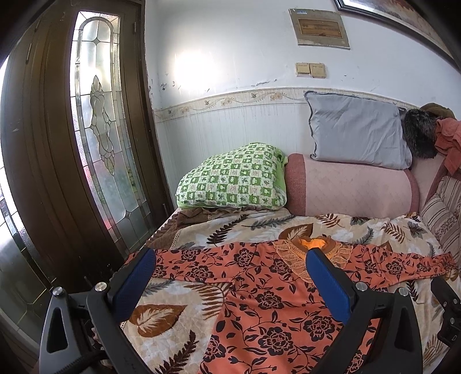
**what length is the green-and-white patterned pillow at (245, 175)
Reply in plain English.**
Maybe 493 mm.

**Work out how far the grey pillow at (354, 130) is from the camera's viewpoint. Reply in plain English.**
Maybe 686 mm.

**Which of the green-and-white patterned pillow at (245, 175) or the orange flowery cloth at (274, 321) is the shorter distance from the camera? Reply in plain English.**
The orange flowery cloth is in front.

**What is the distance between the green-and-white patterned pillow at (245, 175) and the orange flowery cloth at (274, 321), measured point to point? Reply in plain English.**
Approximately 587 mm.

